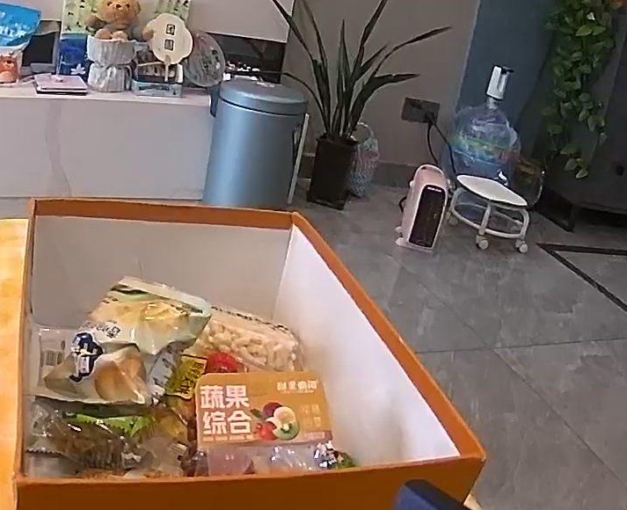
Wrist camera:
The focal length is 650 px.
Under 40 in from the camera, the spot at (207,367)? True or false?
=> true
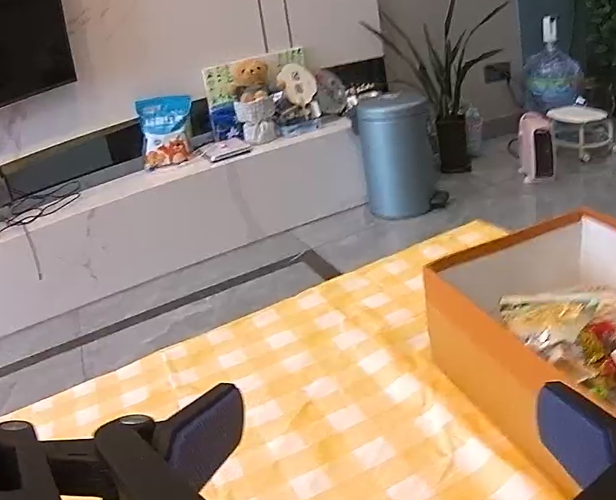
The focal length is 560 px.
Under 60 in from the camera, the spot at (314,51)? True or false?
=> false
